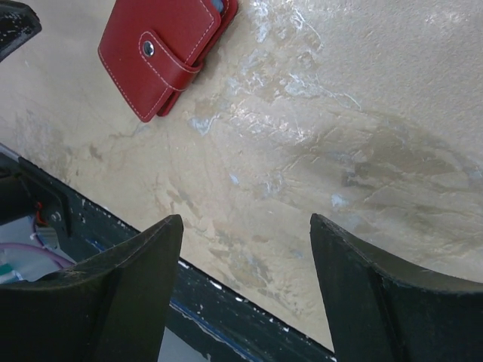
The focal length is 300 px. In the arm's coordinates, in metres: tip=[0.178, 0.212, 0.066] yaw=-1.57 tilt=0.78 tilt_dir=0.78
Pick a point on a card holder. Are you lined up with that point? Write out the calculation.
Card holder: at (156, 41)
Where the gripper would land if lowered vertically: (293, 189)
Offset right in the image ≈ -0.083 m
Offset up in the image ≈ 0.089 m
Image right, in the arm's axes = (cos(yaw), sin(yaw)) = (cos(-1.57), sin(-1.57)) = (0.001, -1.000)
Image up, in the arm's axes = (-sin(yaw), cos(yaw)) = (1.000, 0.001)
Move = offset right · image right + offset up · image up = -0.083 · (0.001, -1.000) + 0.089 · (1.000, 0.001) = (0.089, 0.083) m
Target = tip + move = (0.178, 0.212) + (0.089, 0.083) = (0.267, 0.295) m
Distance to move = √(0.089² + 0.083²) = 0.122 m
Lined up (within 0.02 m)? 0.122 ≥ 0.02, so no
